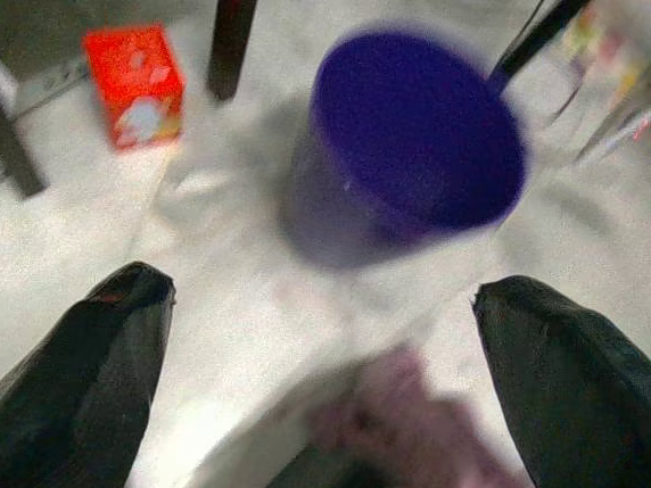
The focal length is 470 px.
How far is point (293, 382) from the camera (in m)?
0.692
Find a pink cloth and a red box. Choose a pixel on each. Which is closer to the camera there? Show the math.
Pink cloth: at (412, 456), depth ≈ 38.8 cm
Red box: at (133, 84), depth ≈ 63.8 cm
Depths: 38.8 < 63.8
Answer: pink cloth
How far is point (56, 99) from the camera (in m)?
0.729
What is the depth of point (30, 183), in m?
0.655
